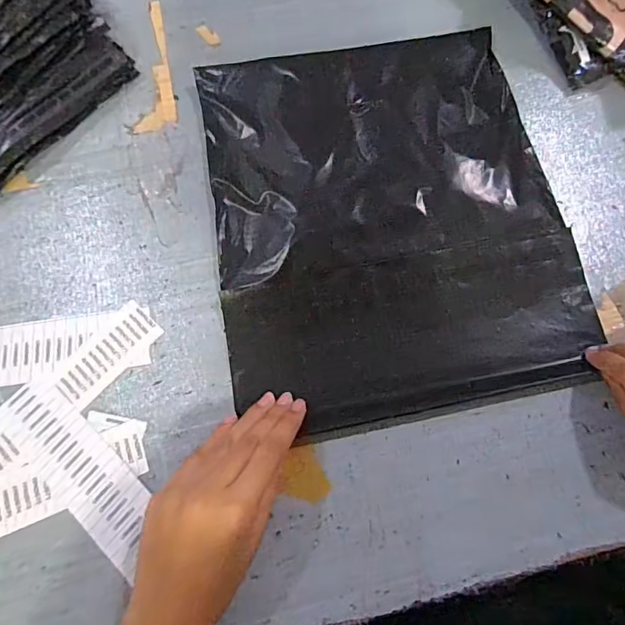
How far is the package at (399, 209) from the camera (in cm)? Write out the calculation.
Opposite edges: (373, 46), (426, 416)
True size ≈ 29.8 cm
Size in the image = √((426 - 373)² + (416 - 46)²) = 374 px
Focal length ≈ 470 px
Distance = focal length × true size / size in the image = 470 × 29.8 / 374 = 37.4 cm
